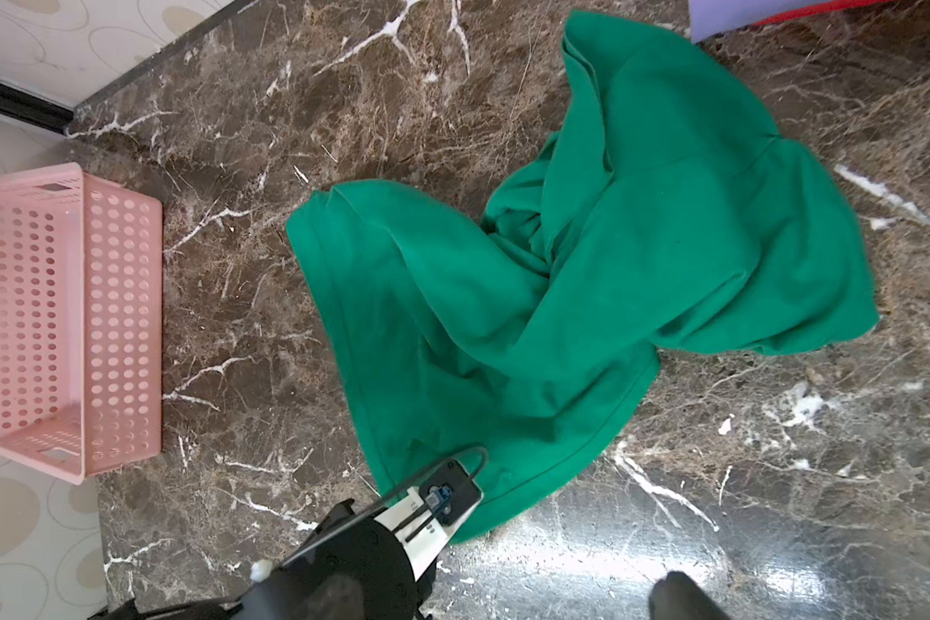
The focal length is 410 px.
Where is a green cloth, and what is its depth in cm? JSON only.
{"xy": [672, 232], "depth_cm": 23.6}
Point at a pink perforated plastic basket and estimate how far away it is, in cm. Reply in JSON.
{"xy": [103, 277], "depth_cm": 47.0}
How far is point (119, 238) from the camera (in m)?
0.48
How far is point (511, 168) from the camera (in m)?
0.34
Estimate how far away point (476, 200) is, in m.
0.35
